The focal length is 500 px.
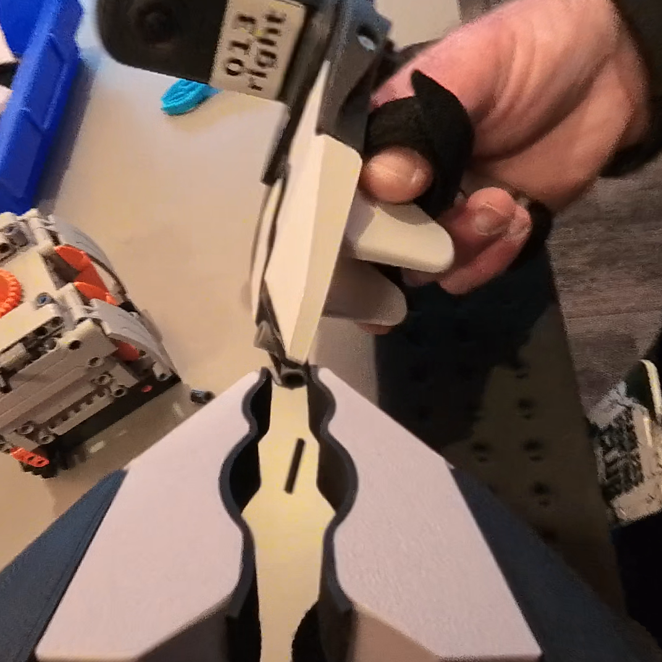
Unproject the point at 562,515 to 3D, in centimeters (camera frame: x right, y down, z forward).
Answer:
(10.5, 8.5, 22.4)

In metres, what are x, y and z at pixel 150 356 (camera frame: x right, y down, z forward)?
(-0.092, 0.014, 0.248)

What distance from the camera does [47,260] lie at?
244 mm

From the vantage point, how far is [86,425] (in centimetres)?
27.8

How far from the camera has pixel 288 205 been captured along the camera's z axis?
6.11 inches

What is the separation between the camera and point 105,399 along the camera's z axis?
264 millimetres

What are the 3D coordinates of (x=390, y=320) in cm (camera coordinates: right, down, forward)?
(2.2, -0.2, 19.5)

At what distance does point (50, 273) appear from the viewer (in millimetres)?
237

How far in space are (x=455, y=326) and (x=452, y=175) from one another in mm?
114

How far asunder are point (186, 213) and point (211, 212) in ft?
0.062

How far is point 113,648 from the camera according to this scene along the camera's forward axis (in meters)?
0.055

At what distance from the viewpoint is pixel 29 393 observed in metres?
0.218

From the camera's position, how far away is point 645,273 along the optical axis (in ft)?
4.345

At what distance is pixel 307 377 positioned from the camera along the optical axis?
0.456 ft
